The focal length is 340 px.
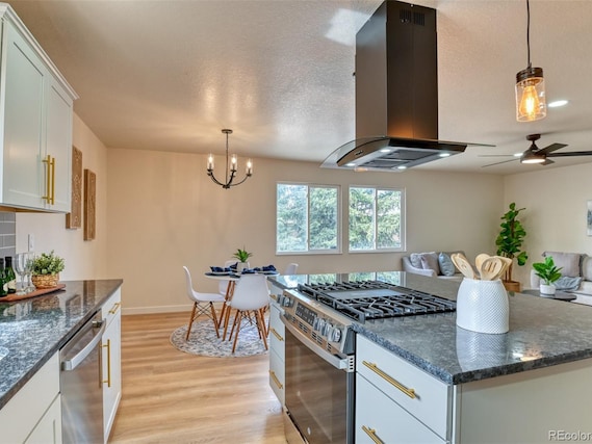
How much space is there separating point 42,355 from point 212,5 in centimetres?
166

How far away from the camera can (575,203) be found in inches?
240

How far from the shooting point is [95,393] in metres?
1.64

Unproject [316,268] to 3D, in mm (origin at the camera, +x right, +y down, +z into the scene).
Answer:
(349, 799, 5842)

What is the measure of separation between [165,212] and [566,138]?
538cm

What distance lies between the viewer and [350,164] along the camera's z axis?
204cm

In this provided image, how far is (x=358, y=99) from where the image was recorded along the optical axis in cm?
193

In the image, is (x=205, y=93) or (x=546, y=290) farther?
(x=546, y=290)

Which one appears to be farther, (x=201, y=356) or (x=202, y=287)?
(x=202, y=287)

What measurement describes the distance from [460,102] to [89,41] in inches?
113

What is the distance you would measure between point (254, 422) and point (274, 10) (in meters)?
2.48

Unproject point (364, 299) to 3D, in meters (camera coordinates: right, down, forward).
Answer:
(0.35, 0.40, 1.78)

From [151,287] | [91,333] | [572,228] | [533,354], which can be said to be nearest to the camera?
[533,354]

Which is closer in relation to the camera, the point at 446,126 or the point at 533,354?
the point at 533,354

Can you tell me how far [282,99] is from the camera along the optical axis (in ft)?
9.63

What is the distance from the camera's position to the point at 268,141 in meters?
4.39

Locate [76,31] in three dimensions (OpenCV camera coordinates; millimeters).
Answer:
(-1231, -1066, 1864)

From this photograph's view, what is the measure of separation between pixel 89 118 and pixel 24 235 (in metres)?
1.63

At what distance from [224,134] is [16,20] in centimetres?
268

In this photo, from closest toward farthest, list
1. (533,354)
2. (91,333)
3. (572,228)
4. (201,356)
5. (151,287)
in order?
1. (533,354)
2. (91,333)
3. (201,356)
4. (151,287)
5. (572,228)

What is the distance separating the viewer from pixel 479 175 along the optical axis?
23.2 feet

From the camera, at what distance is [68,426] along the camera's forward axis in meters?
1.26

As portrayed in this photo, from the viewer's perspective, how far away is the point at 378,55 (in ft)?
5.65
